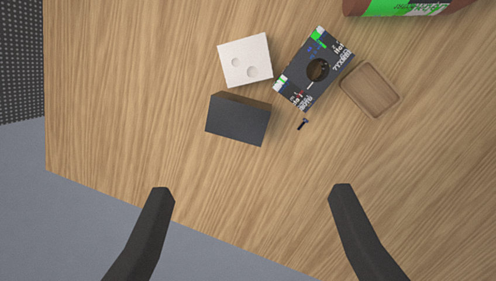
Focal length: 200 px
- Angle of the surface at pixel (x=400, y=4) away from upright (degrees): 36
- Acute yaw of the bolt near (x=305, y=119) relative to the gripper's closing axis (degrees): 55
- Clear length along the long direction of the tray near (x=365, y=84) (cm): 7
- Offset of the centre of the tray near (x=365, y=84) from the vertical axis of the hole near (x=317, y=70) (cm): 8
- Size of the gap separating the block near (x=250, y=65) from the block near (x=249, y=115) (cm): 1
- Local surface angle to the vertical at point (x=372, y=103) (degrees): 90
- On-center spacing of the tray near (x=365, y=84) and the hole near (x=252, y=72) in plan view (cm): 16
